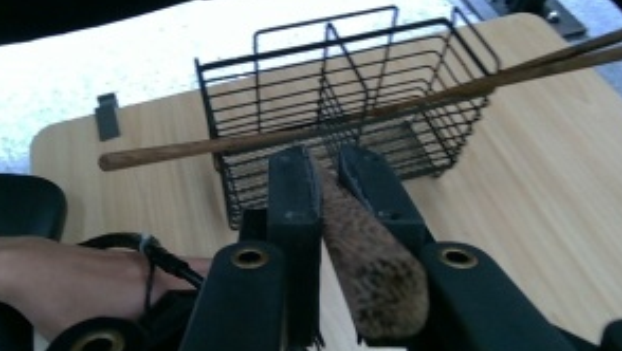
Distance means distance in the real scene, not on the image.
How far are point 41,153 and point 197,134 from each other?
153 millimetres

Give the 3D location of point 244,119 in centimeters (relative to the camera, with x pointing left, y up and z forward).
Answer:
(6.8, 5.7, 46.0)

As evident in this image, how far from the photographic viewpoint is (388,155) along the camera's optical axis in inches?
17.36

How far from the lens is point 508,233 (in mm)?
408

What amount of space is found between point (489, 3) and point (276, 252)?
5.676 ft

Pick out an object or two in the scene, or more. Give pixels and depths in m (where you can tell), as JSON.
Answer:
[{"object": "basket", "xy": [343, 100]}, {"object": "brown speckled wooden utensil", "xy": [369, 263], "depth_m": 0.070}]

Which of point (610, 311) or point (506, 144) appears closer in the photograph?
point (610, 311)

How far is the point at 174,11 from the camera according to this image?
148.8 cm

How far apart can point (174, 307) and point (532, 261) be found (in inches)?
11.59

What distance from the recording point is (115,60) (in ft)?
4.506

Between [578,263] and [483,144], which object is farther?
[483,144]

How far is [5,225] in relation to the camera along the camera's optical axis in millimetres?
371

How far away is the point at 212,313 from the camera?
61 millimetres

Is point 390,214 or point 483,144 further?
point 483,144

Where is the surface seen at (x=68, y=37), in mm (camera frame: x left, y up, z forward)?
(783, 448, 1416)

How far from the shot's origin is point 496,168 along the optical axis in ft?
1.459

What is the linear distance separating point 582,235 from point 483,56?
224 millimetres

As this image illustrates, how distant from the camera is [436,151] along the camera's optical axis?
1.443 feet
